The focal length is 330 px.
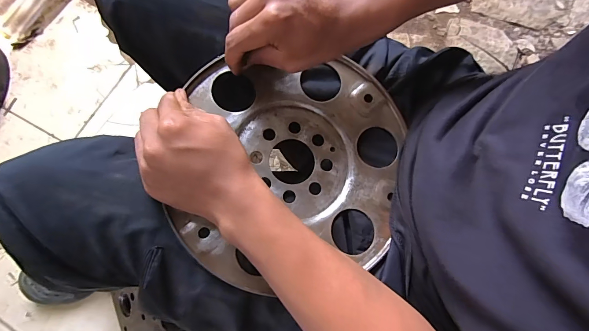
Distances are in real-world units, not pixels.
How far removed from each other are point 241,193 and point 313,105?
0.468 feet

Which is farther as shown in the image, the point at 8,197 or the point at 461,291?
the point at 8,197

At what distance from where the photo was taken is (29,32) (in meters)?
0.96

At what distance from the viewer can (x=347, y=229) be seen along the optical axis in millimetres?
346

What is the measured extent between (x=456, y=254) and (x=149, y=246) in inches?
10.52

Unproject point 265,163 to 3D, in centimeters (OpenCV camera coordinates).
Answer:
(-3.1, -0.3, 34.6)

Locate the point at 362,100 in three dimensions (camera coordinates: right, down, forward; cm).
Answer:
(7.8, -7.4, 37.0)

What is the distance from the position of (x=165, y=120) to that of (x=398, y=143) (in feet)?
0.80

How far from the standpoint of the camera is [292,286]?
0.864ft

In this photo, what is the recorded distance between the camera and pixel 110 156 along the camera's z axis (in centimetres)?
32.1

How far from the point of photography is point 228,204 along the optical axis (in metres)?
0.28

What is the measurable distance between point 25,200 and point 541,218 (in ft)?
1.35

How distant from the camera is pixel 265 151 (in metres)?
0.35

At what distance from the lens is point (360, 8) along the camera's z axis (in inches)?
11.55

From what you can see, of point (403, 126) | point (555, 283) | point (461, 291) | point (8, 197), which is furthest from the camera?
point (403, 126)

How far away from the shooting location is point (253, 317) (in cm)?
33.1

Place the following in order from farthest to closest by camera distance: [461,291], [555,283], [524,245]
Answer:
[461,291], [524,245], [555,283]

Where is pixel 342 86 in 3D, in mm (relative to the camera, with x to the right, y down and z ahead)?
(55, -92, 377)

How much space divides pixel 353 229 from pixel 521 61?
0.82 m

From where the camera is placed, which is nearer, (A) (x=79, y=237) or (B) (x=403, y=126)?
(A) (x=79, y=237)

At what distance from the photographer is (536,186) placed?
248mm

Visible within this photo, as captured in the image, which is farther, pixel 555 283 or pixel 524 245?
pixel 524 245

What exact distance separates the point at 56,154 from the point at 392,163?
343 millimetres
